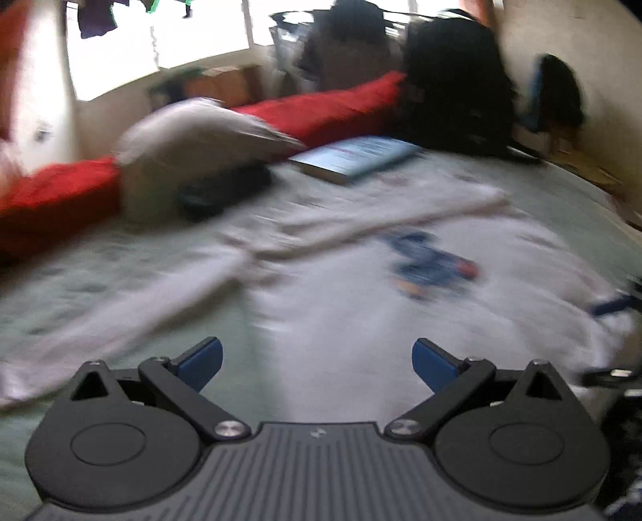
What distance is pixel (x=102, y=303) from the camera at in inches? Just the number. 14.4
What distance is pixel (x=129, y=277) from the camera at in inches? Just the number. 16.3
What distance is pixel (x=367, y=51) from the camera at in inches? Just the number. 61.5
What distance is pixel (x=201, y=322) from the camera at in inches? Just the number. 12.2
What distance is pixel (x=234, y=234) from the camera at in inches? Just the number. 18.4
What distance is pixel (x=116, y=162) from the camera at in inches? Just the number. 30.6
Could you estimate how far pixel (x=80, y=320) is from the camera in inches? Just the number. 13.2
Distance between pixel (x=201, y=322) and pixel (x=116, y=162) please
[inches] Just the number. 32.6
